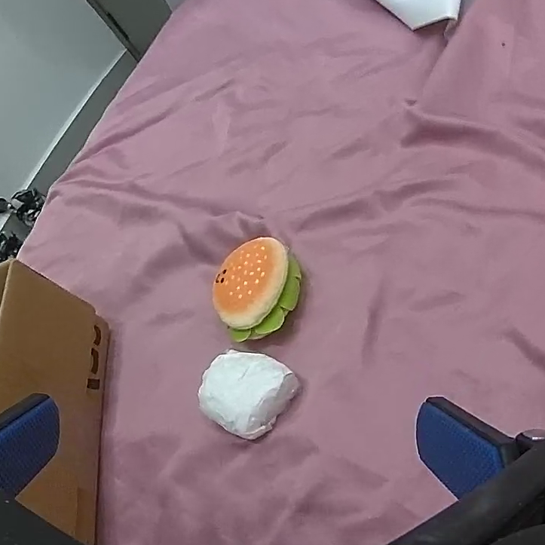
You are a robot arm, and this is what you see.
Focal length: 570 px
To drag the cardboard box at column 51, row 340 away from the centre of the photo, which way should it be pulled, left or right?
left

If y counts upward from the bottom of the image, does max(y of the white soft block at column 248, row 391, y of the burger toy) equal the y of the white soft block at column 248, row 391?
no

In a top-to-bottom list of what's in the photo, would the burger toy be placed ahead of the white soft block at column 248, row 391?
yes

